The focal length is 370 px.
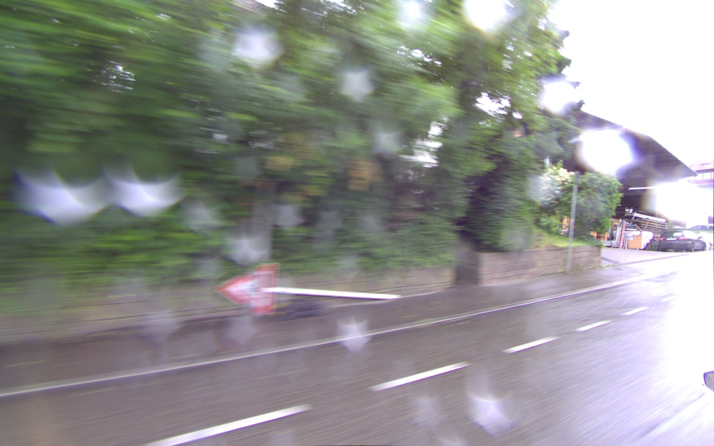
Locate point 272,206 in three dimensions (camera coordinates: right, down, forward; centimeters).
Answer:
(-147, -31, 613)

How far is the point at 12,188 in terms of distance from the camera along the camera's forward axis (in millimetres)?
4440

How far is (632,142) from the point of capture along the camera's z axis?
30.2 metres

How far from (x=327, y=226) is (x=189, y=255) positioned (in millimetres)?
2306

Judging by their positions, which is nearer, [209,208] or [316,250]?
[209,208]

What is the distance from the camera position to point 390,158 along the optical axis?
6.65 meters

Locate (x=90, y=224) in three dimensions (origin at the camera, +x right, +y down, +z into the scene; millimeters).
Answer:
(-3547, -13, 4825)

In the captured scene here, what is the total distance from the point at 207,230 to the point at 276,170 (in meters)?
1.36

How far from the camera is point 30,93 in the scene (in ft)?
12.7

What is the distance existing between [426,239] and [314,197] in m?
2.84

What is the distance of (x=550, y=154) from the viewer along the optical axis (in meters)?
10.1

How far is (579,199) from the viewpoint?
12733 mm

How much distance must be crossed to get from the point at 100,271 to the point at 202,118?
245 cm

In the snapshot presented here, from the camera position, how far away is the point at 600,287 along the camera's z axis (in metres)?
9.54

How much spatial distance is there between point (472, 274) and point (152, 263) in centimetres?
721

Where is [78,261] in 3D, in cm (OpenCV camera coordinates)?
(-370, 45, 482)

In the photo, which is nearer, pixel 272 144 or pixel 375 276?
pixel 272 144

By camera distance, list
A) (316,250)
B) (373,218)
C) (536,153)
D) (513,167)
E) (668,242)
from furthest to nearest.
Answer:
(668,242) > (536,153) > (513,167) > (373,218) > (316,250)

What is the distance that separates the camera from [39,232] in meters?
4.58

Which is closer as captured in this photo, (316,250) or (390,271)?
(316,250)

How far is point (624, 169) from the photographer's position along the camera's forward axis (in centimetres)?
3633

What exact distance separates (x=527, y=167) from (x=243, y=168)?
23.7 feet

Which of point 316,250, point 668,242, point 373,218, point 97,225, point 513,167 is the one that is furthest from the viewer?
point 668,242
